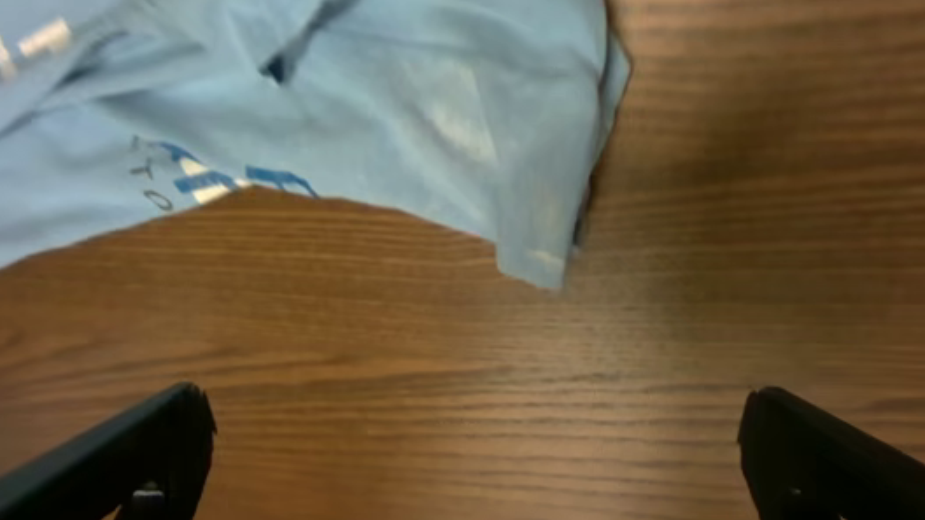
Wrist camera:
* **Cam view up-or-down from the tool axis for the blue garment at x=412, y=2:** up
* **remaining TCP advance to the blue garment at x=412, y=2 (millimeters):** 160
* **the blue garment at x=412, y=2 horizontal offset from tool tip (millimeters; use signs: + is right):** -25
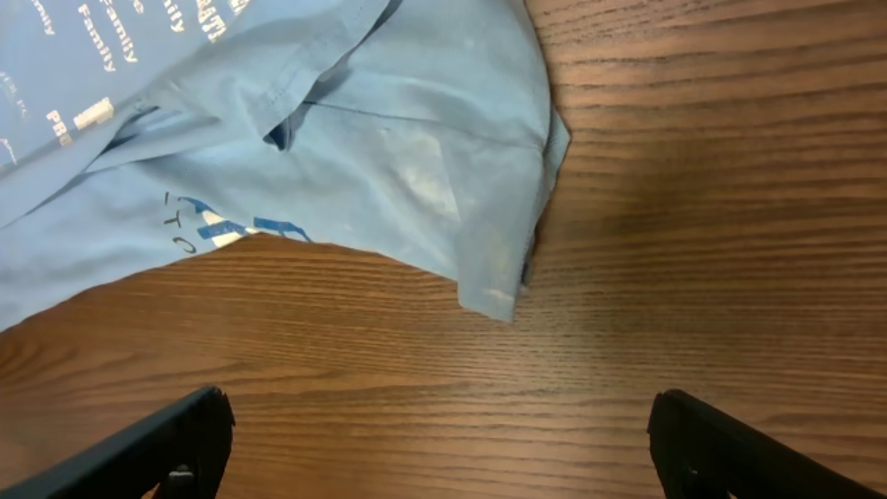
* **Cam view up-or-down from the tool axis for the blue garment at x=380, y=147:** up
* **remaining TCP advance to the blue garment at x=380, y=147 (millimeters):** 145
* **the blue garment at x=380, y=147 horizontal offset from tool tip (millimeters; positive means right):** -29
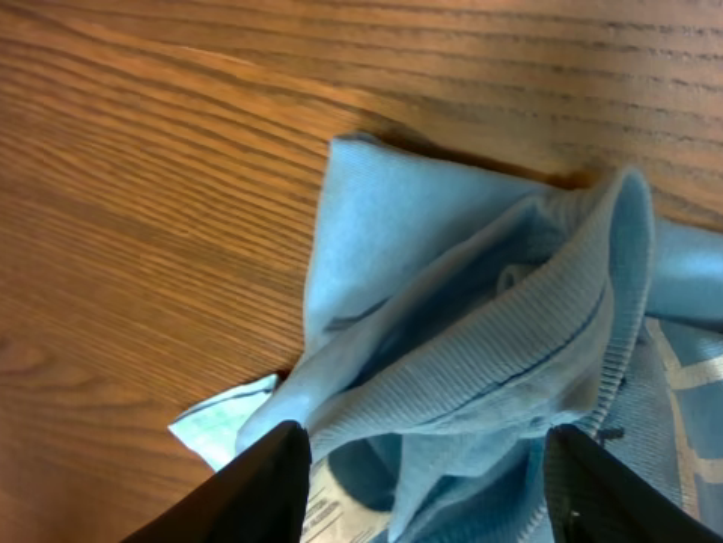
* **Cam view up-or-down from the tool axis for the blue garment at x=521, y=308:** up
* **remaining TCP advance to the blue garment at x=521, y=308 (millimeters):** 26
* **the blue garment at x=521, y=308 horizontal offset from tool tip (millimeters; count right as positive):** 22
